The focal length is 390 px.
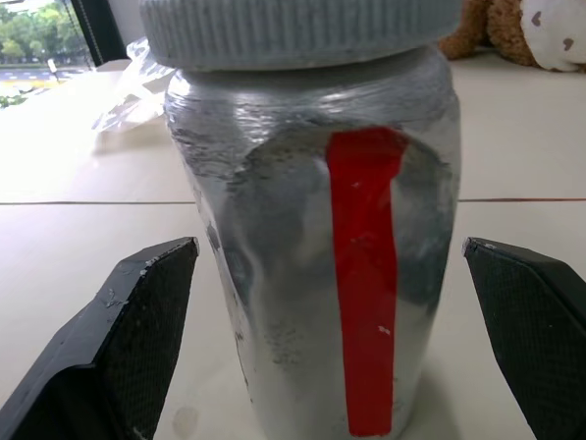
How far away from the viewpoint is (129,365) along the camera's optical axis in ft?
0.207

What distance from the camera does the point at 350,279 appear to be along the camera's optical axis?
6.9cm

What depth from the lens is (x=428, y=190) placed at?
0.067 meters

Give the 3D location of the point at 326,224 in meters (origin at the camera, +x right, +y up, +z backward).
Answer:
(0.005, -0.001, -0.064)

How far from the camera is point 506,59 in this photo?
15.56 inches

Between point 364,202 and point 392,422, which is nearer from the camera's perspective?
point 364,202

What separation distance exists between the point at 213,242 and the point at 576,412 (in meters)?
0.068

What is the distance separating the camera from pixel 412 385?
3.67 inches

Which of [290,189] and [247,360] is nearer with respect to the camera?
[290,189]

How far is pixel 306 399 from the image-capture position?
89 millimetres

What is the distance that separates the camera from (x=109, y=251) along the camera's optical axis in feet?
0.598

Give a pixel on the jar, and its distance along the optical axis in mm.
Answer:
(310, 261), 69 mm

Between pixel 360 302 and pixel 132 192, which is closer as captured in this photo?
pixel 360 302

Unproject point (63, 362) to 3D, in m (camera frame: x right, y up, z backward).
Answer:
(-0.033, -0.021, -0.056)

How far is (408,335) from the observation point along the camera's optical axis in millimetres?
81

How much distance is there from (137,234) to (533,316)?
17.3 cm

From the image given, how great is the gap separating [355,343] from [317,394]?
19 millimetres
